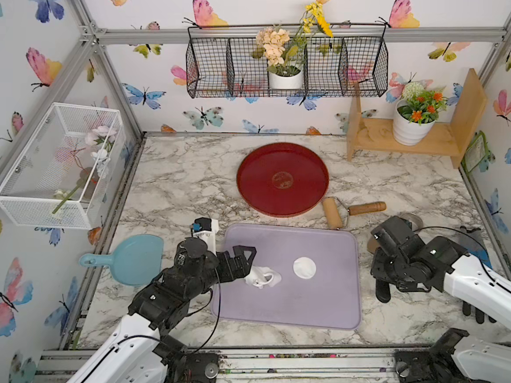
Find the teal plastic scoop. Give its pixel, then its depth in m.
(133, 260), 0.921 m
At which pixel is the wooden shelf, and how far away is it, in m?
(376, 136), 1.130 m
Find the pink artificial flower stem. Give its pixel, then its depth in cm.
(104, 134), 77.2 cm
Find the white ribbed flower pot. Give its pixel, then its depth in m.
(406, 133), 1.059 m
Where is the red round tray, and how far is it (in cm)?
(281, 179), 110.5 cm
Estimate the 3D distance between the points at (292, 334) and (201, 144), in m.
0.710
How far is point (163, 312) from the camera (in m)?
0.561
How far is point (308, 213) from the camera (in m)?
1.021
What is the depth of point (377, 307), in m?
0.846
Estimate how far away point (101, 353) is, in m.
0.496
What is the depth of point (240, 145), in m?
1.208
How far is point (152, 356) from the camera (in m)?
0.636
